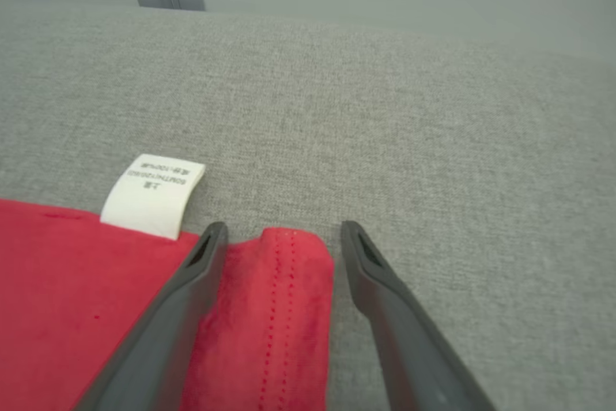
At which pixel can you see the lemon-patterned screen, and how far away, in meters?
This image doesn't seem to have a lemon-patterned screen in it.

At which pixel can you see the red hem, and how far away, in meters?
(277, 300), 0.086 m

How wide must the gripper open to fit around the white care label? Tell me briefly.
The physical width of the white care label comes out to 0.027 m.

